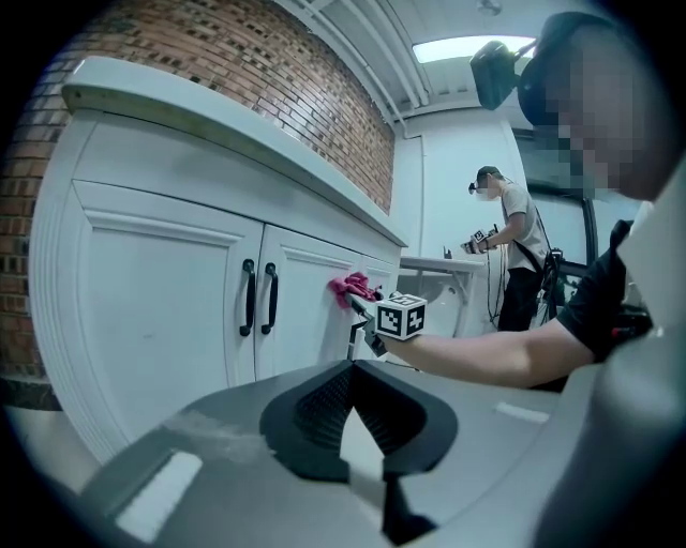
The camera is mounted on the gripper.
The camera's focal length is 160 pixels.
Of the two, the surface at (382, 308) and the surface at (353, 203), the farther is the surface at (353, 203).
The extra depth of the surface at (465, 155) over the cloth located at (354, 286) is 89.9 cm.
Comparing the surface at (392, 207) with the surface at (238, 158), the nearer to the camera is the surface at (238, 158).
